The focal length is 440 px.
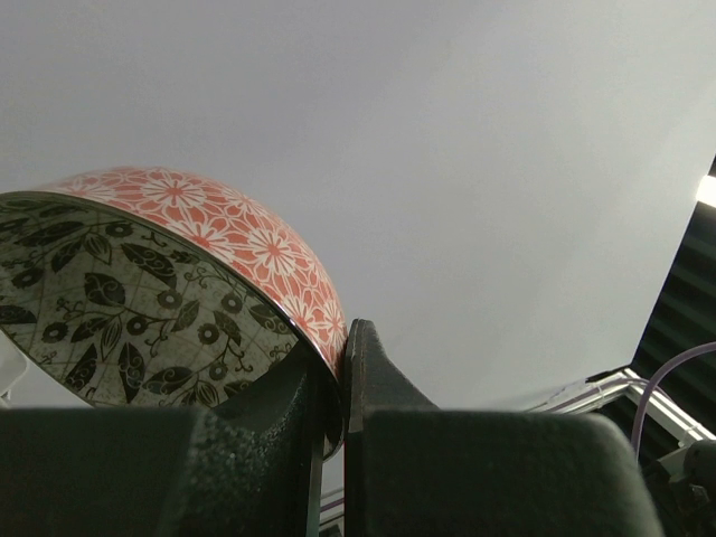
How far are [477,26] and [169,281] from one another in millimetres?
370

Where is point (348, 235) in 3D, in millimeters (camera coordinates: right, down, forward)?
(-14, -41, 464)

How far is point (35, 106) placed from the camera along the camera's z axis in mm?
322

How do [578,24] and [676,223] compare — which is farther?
[676,223]

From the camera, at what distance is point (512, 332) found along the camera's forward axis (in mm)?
636

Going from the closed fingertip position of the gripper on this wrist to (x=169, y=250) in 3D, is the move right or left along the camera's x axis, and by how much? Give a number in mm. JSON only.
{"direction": "left", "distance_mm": 63}

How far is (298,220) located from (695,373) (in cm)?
242.7

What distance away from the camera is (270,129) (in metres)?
0.385

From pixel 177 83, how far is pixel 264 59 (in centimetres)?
7.2

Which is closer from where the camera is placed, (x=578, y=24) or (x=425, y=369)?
(x=578, y=24)

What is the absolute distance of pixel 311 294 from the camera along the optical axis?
113 millimetres

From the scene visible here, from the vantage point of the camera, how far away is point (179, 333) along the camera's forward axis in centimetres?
17.4

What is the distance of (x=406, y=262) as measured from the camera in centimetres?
50.6

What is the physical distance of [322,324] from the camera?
0.110 metres

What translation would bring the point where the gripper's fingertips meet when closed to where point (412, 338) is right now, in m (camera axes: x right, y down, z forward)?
(0.072, 0.065, 0.422)

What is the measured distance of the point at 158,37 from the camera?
326mm

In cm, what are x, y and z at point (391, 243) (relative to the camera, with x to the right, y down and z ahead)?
(3.2, -3.4, 48.6)

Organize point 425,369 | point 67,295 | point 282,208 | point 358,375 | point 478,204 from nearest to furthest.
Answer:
point 358,375 → point 67,295 → point 282,208 → point 478,204 → point 425,369

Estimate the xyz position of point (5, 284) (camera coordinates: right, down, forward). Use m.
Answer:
(-0.117, 0.003, 0.142)

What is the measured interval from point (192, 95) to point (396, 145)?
18.9 cm

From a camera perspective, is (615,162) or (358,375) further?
(615,162)

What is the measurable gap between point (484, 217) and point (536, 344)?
0.873ft

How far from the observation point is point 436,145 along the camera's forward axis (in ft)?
1.458

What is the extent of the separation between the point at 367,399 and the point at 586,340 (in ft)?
2.418

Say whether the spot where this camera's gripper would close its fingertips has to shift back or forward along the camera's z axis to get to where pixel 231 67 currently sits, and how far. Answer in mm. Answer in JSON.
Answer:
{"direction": "forward", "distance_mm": 202}

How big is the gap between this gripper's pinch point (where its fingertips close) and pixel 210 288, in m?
0.056

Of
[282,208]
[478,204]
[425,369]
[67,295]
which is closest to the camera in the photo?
[67,295]
